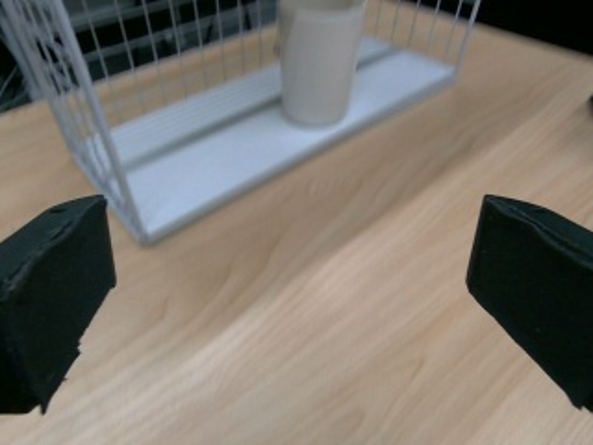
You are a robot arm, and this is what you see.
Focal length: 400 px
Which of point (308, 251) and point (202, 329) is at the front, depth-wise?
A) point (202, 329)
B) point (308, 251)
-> A
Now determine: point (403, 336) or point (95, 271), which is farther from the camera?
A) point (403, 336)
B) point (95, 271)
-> A
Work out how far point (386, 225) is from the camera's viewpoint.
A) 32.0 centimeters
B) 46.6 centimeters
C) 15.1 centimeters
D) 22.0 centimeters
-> A
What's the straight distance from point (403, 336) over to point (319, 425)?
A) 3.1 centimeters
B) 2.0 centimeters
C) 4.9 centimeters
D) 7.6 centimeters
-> D
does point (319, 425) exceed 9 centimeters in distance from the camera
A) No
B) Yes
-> B
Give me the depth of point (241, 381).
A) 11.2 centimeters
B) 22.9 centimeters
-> B
